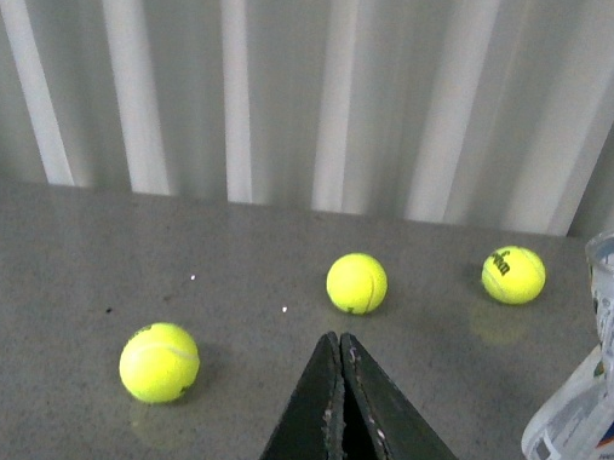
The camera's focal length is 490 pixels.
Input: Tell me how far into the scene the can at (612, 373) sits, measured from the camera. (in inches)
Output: 11.9 inches
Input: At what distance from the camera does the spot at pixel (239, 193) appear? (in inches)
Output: 29.3 inches
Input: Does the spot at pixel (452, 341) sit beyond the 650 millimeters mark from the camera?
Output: no
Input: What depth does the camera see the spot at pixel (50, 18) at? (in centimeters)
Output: 63.2 centimeters
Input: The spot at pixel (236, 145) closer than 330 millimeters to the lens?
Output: no
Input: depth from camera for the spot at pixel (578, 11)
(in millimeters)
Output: 602 millimeters
